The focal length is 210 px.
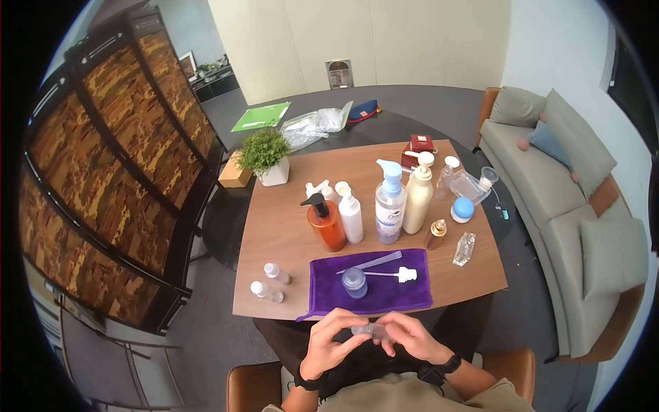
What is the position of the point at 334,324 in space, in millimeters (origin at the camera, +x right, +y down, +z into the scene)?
(-14, 190, 296)

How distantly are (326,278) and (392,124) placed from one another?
66.8 centimetres

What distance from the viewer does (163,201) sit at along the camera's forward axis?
978mm

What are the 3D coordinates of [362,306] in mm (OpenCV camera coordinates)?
(43, 230, 432)

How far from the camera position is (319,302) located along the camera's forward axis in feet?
1.488

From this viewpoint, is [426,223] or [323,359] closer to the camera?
[323,359]

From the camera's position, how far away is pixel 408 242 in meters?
0.505

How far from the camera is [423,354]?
294mm

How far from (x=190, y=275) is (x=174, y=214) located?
1.341 feet

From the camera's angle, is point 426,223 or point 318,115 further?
point 318,115

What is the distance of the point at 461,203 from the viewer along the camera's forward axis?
497mm

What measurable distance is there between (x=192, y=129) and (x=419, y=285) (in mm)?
1700

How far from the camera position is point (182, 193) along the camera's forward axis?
45.06 inches

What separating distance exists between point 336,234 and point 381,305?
0.634 ft

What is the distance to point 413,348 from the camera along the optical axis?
0.300 m

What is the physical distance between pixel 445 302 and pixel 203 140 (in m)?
1.811

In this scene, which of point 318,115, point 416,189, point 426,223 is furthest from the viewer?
point 318,115

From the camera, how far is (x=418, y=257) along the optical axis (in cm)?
47.5

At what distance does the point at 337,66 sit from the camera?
190.1 cm

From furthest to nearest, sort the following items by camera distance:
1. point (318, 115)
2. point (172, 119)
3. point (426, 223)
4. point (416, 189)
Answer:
point (172, 119) > point (318, 115) > point (426, 223) > point (416, 189)

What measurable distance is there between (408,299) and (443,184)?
33.7cm

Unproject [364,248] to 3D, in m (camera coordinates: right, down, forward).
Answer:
(0.053, 0.111, 0.522)
